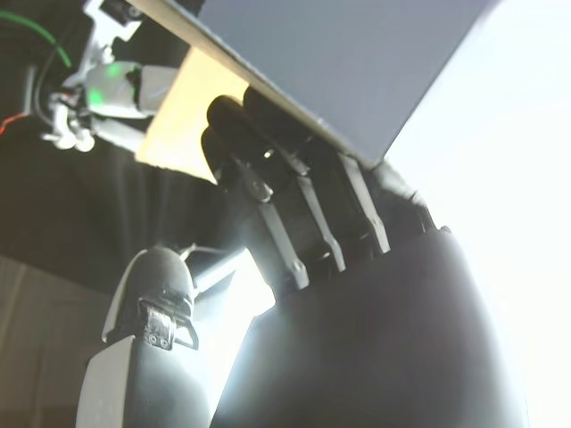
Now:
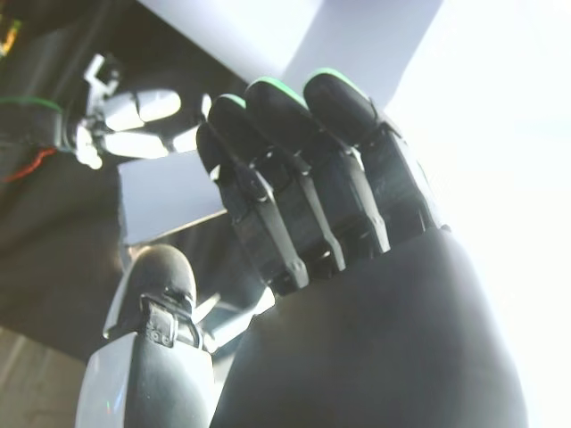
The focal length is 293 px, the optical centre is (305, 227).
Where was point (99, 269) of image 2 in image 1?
[71, 190]
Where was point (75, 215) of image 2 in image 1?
[28, 128]
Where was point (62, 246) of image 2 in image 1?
[22, 165]
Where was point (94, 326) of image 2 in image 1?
[79, 248]
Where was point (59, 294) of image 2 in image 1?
[34, 217]
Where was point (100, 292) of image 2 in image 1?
[78, 214]
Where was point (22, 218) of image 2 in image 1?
out of view
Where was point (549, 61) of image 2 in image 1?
out of view
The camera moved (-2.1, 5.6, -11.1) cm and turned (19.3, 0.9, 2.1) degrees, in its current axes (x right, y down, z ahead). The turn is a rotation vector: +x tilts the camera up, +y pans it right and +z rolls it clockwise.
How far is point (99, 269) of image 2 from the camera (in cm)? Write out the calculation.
In image 1: (71, 190)
Lens distortion: small
Corrected for the turn = (71, 190) rotated by (-19.3, -0.9, -2.1) degrees = (59, 299)
Parallax in x = 59 − 99 = -40 px
Pixels from centre = 59 − 305 = -246 px
Depth = (focal length × move right − pixels from centre × move ahead) / parallax = (293 × (-2.1) − (-246) × (-11.1)) / (-40) = (-615.3 − 2730.6) / (-40) = -3345.9 / (-40) = 83.6 cm
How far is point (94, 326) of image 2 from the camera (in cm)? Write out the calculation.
In image 1: (79, 248)
Lens distortion: small
Corrected for the turn = (79, 248) rotated by (-19.3, -0.9, -2.1) degrees = (53, 365)
Parallax in x = 53 − 94 = -41 px
Pixels from centre = 53 − 305 = -252 px
Depth = (focal length × move right − pixels from centre × move ahead) / parallax = (293 × (-2.1) − (-252) × (-11.1)) / (-41) = (-615.3 − 2797.2) / (-41) = -3412.5 / (-41) = 83.2 cm
